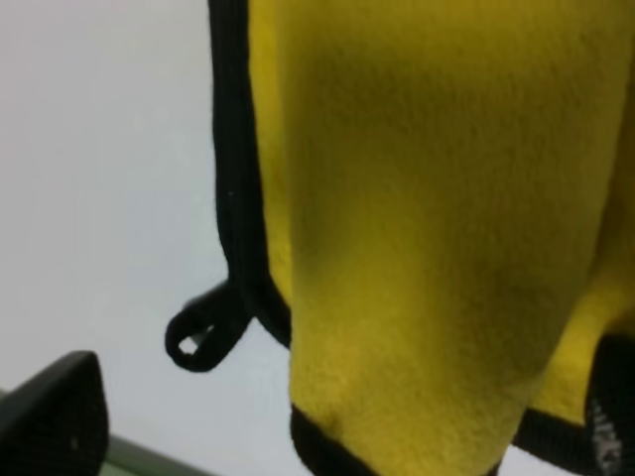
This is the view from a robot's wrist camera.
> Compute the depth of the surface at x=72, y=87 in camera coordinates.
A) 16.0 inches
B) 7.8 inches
B
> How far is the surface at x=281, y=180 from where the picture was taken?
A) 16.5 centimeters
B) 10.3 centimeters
A
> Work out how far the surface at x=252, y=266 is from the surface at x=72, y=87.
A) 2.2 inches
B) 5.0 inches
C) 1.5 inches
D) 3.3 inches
D
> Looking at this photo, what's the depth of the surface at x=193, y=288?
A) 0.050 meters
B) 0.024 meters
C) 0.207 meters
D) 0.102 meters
C
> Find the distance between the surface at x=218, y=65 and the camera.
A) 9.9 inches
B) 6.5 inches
B
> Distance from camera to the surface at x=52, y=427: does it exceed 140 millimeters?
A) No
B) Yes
A
